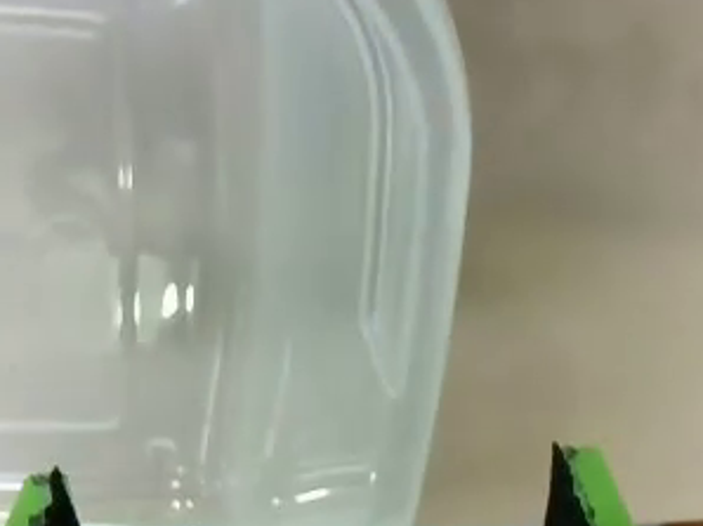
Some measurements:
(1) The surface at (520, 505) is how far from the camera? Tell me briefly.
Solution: Approximately 25.8 cm.
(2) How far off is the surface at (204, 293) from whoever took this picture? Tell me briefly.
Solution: That's 20.3 cm.
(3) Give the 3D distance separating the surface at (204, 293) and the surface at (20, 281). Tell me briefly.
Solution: About 4.5 cm.
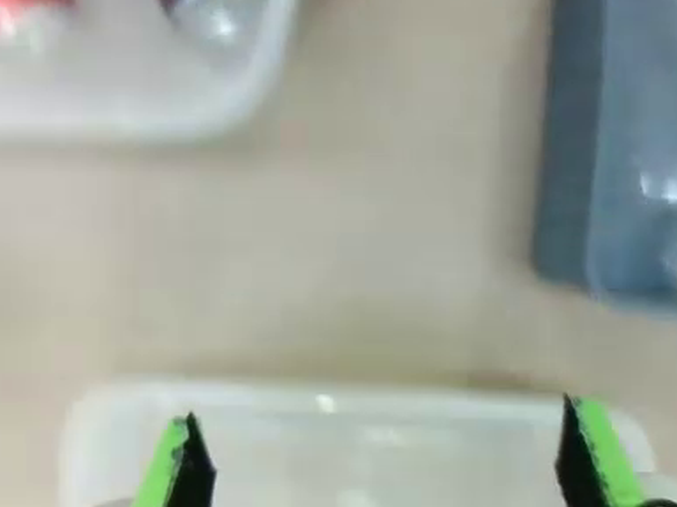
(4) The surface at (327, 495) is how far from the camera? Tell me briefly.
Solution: Approximately 41.0 cm.
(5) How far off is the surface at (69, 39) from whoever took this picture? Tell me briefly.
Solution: That's 41.4 cm.
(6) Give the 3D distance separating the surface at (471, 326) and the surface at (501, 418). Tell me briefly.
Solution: About 6.7 cm.
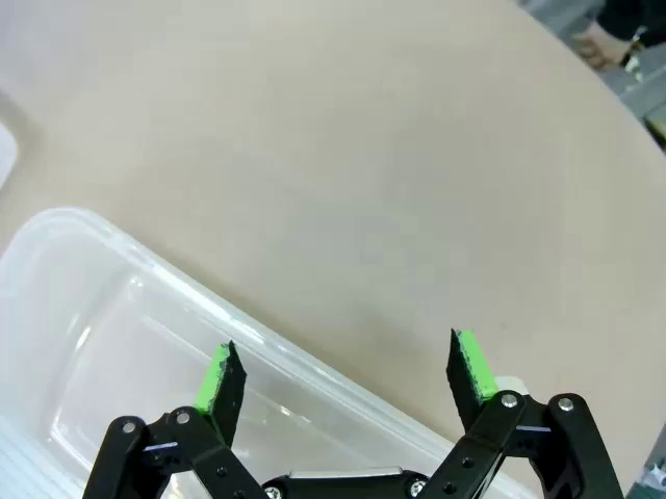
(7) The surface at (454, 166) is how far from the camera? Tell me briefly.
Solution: Approximately 26.5 cm.
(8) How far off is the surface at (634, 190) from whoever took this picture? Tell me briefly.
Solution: That's 29.5 cm.
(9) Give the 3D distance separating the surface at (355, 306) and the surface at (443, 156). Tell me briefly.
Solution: About 12.7 cm.
